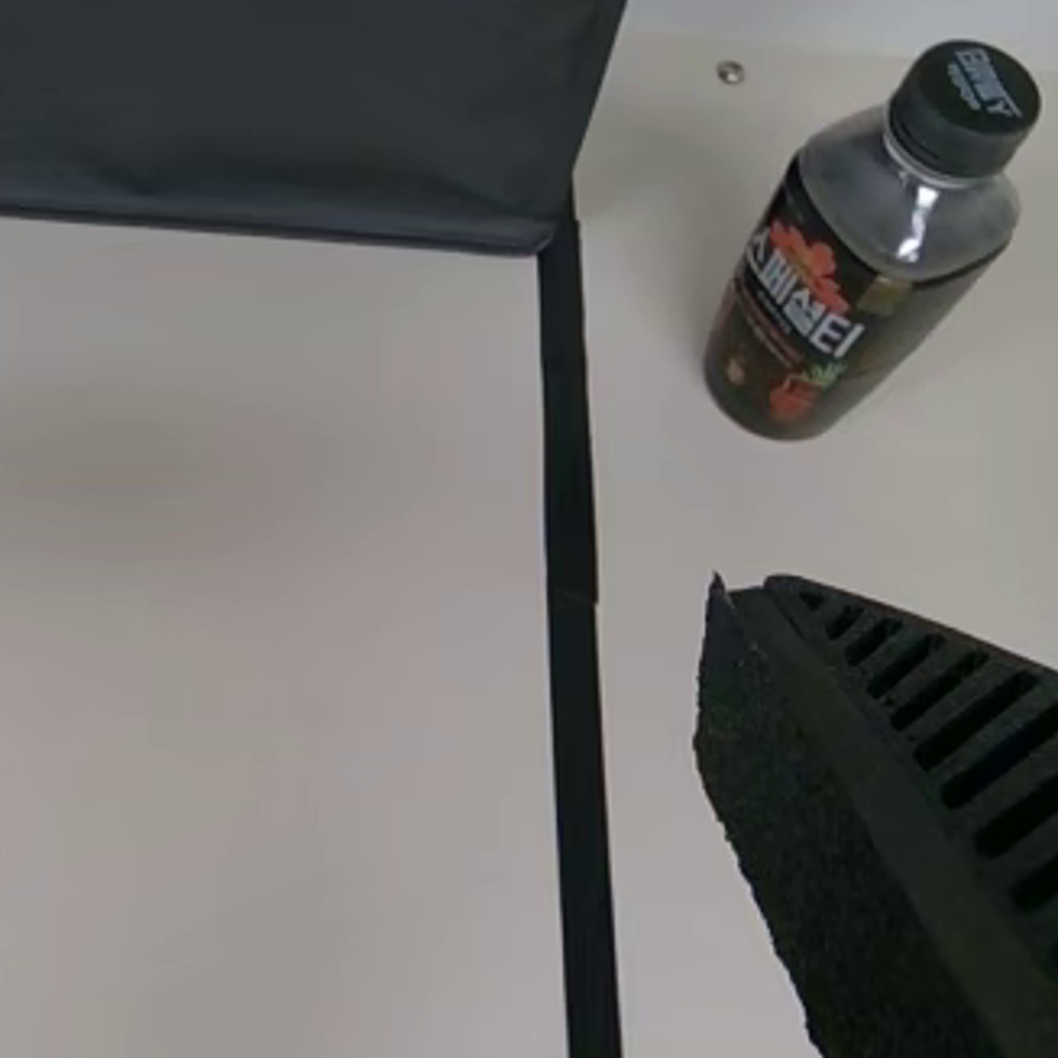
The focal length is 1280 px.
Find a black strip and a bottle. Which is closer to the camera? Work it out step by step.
Black strip: pixel (567, 425), depth ≈ 50.4 cm
Bottle: pixel (891, 211), depth ≈ 39.5 cm
Comparison: 39.5 < 50.4
Closer to the camera: bottle
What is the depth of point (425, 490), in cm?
48.7
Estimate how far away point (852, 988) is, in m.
0.083
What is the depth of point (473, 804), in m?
0.437
